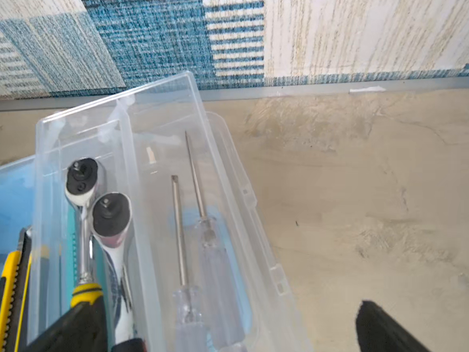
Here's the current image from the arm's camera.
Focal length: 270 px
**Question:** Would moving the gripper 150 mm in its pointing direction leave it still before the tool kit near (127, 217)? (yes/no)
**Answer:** no

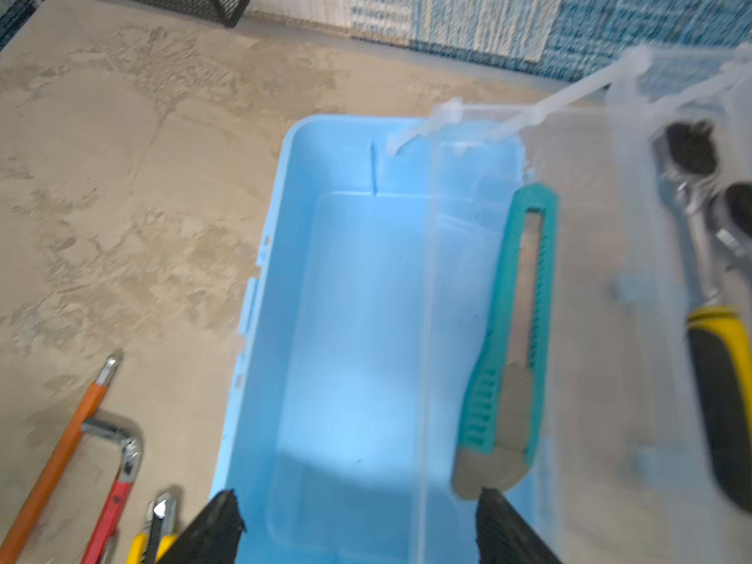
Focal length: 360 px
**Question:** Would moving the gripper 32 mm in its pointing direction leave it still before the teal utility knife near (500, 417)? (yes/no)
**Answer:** yes

